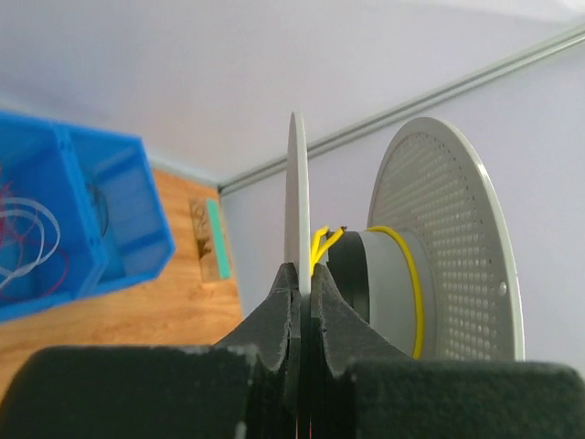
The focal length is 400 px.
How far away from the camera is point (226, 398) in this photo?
1.25 inches

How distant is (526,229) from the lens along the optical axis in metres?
0.804

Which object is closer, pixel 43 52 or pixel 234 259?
pixel 43 52

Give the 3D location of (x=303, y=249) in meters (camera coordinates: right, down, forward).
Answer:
(0.003, 0.009, 0.117)

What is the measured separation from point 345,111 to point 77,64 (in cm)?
53.9

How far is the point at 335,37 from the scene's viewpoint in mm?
662

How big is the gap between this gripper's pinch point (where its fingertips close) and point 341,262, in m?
0.031

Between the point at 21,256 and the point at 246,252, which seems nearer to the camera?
the point at 21,256

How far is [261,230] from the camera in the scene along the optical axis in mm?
1071

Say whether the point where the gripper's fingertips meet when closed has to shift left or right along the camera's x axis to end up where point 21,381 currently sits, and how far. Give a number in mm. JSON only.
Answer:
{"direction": "left", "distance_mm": 28}

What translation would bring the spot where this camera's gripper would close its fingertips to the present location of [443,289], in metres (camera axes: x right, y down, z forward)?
(0.055, 0.009, 0.004)

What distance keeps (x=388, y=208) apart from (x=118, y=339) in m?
0.582

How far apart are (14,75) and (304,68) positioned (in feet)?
1.468

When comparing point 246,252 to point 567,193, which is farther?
point 246,252

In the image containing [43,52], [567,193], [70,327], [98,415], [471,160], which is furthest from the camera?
[567,193]

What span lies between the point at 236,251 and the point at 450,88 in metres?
0.678

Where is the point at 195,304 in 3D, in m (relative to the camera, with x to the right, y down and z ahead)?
(-0.205, 0.179, 0.843)

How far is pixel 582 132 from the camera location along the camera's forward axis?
2.576ft

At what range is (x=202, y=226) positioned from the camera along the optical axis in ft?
3.012

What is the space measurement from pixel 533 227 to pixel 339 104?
486 millimetres

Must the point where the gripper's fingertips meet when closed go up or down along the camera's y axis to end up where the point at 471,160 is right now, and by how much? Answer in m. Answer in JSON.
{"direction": "up", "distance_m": 0.040}

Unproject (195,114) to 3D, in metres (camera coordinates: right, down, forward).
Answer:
(-0.187, -0.202, 0.772)

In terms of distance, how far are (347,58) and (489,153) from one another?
0.390 meters

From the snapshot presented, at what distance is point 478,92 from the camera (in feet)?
2.898

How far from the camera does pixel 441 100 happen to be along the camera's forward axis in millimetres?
902

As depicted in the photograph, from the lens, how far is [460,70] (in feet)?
2.813

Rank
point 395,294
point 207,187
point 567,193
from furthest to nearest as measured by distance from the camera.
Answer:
point 207,187, point 567,193, point 395,294
